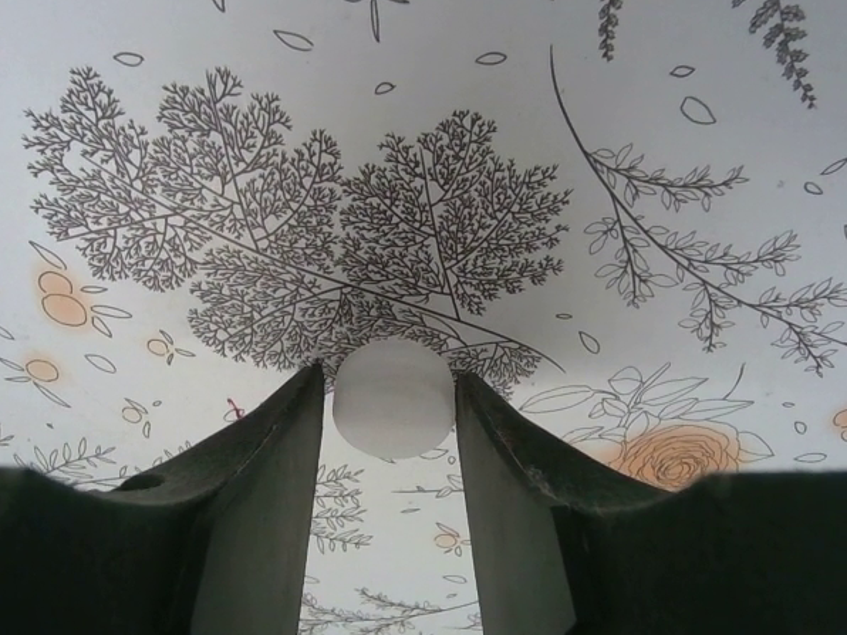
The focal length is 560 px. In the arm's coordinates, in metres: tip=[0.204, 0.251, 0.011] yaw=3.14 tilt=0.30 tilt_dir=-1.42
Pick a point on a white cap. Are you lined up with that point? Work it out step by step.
White cap: pixel (392, 398)
Going straight down, the gripper lands at: (388, 380)
Error right in the image ≈ 0.002 m
Error up in the image ≈ -0.001 m
Image right, in the arm's axes = (cos(yaw), sin(yaw)) = (cos(3.14), sin(3.14)) = (-1.000, 0.002)
Image up, in the arm's axes = (-sin(yaw), cos(yaw)) = (-0.002, -1.000)
Move = error right × image right + error up × image up = 0.002 × (-1.000, 0.002) + (-0.001) × (-0.002, -1.000) = (-0.002, 0.001) m
Goal = tip + move = (0.204, 0.251) + (-0.002, 0.001) = (0.202, 0.252) m
Length of the move = √((-0.002)² + 0.001²) = 0.002 m
Lined up (within 0.02 m)? 0.002 < 0.02, so yes
